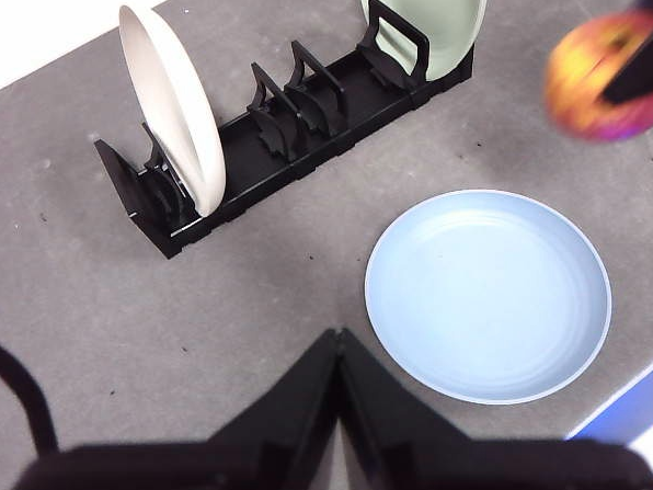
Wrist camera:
What margin of depth does the surface at (293, 61) have over the surface at (175, 58)? (Unit: cm) Leave out the unit. Answer: 25.7
How far does the surface at (196, 104) lie from the point of view of this shot? (Unit: cm) Leave out the unit. Answer: 39.5
Of the surface at (294, 437) and the surface at (623, 184), which one is farther from the camera? Answer: surface at (623, 184)
Estimate depth: the surface at (235, 339). (Unit: cm) Leave out the unit. Answer: 46.4
